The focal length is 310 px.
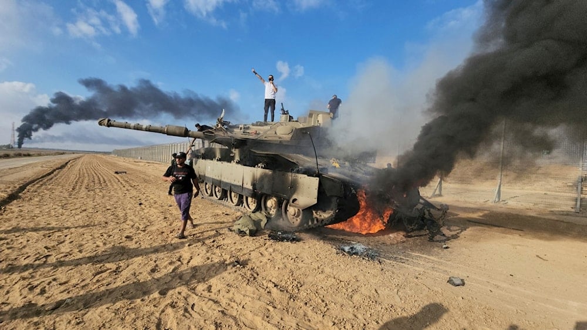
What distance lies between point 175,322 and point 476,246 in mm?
6339

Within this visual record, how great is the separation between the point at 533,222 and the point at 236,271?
9.78 m

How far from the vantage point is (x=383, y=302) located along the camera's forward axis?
3.85 m

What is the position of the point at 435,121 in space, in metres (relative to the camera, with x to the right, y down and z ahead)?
(3.16, -0.98, 6.88)

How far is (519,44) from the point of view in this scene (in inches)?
218

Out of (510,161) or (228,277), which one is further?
(510,161)

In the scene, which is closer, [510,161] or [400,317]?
[400,317]

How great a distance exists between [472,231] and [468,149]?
107 inches

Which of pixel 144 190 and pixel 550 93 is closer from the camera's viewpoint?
pixel 550 93

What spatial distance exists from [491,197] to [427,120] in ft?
31.7

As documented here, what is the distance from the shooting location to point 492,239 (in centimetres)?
738

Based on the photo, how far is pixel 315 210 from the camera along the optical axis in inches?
266

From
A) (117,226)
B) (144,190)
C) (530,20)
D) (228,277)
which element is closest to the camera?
(228,277)

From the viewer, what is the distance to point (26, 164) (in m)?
28.9

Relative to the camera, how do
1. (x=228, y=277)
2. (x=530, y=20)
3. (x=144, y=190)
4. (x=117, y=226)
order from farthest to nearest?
(x=144, y=190) > (x=117, y=226) > (x=530, y=20) > (x=228, y=277)

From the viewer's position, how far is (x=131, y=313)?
3312 mm

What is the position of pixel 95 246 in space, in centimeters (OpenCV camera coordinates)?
(-349, 144, 545)

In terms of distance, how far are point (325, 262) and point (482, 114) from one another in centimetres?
435

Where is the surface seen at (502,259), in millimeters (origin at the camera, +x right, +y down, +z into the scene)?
(3992, 1808, 5906)

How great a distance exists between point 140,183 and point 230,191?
902 cm

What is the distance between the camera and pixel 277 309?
3.55 metres

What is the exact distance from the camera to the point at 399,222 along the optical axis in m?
8.00

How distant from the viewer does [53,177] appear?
58.6ft
